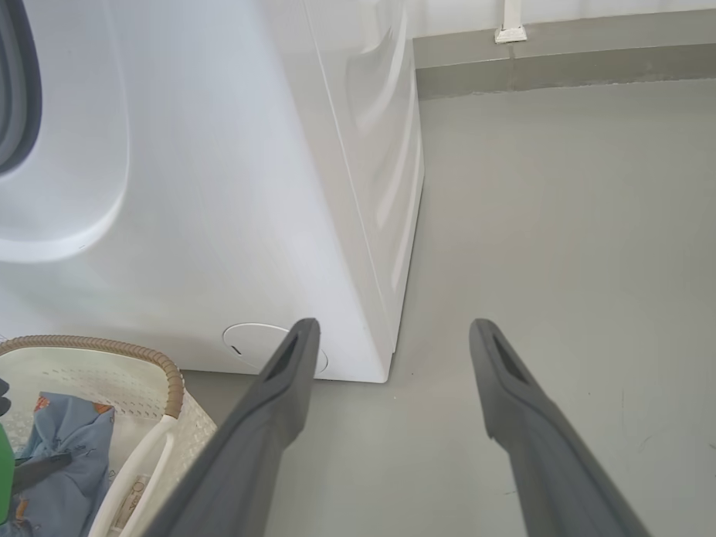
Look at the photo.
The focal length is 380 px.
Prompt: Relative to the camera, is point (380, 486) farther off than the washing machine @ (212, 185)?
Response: yes

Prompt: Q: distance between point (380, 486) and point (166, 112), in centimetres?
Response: ~33.0 centimetres

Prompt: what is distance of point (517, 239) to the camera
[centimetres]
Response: Roughly 51.1 centimetres.

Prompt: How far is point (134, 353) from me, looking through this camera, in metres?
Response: Its depth is about 0.343 metres.

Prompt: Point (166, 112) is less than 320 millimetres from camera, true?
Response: yes

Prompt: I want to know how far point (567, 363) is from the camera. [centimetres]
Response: Close to 37.6 centimetres.

